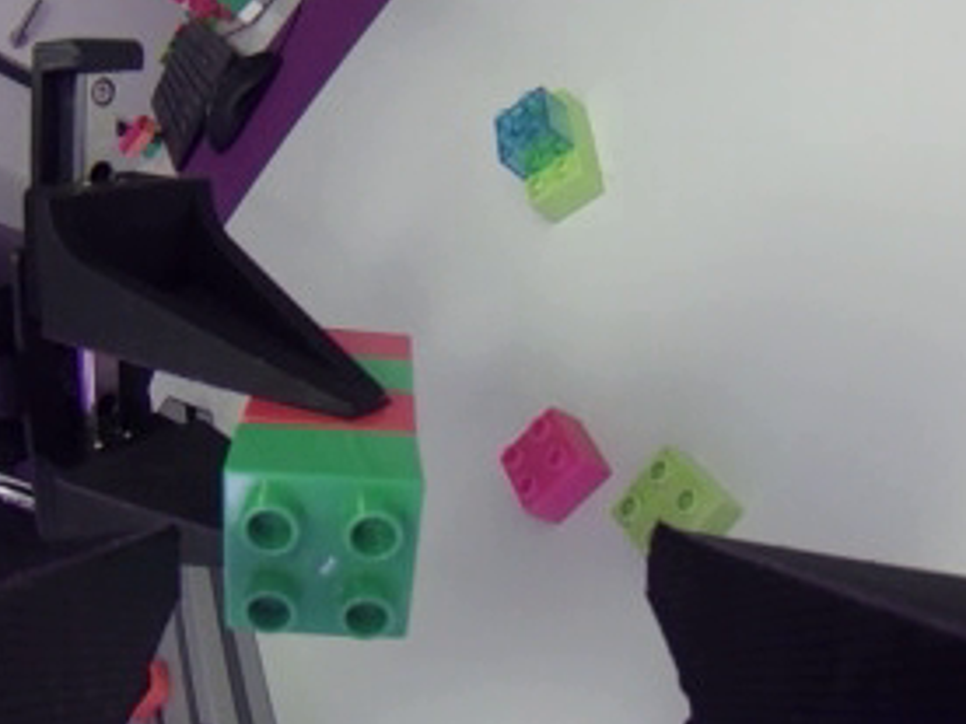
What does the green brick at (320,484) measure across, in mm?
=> approximately 29 millimetres
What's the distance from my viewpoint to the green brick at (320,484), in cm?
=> approximately 12.0 centimetres
